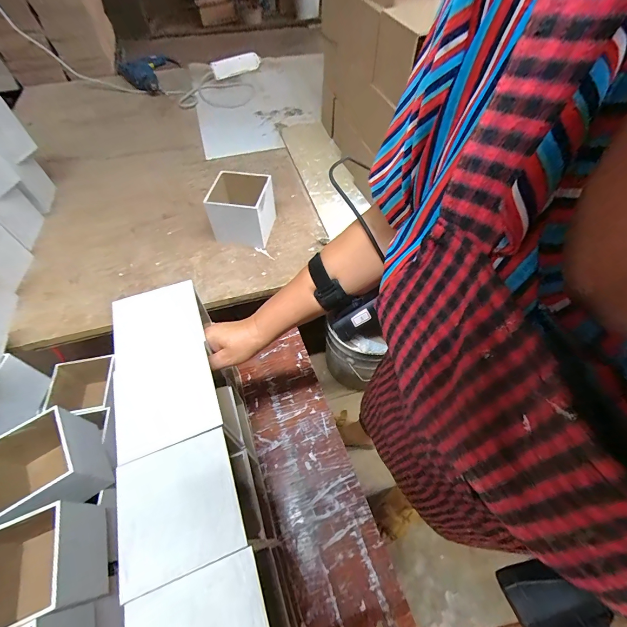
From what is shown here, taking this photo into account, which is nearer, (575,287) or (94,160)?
(575,287)

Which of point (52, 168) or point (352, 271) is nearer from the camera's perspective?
point (352, 271)

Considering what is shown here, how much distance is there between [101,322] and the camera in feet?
1.95

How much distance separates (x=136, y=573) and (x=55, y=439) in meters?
0.38

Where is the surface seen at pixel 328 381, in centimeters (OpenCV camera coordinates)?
(6.1, 27.0, 124.9)

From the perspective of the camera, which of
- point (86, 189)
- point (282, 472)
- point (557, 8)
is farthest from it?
point (86, 189)

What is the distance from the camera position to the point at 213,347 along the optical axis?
408 mm

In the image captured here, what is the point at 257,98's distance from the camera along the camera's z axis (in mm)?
1106

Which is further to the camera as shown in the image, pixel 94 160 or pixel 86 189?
pixel 94 160

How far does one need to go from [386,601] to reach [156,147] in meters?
1.20

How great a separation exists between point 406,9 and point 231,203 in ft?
1.50

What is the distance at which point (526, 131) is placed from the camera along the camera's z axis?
0.14 metres

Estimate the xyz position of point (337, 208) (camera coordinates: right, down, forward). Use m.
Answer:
(0.057, -0.256, 0.764)

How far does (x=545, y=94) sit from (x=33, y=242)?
36.63 inches

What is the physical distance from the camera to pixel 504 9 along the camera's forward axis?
5.67 inches

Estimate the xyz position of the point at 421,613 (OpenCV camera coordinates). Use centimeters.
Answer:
(29.7, 82.1, 85.8)

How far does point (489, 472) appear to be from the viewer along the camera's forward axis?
0.602 feet

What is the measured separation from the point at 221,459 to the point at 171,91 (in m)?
1.29

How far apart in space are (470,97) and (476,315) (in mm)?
120

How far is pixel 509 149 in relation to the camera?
5.90 inches

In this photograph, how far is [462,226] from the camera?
17.5 cm

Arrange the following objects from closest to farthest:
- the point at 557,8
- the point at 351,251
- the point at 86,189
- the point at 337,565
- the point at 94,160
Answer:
the point at 557,8, the point at 351,251, the point at 337,565, the point at 86,189, the point at 94,160

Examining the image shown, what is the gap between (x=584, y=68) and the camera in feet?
0.41
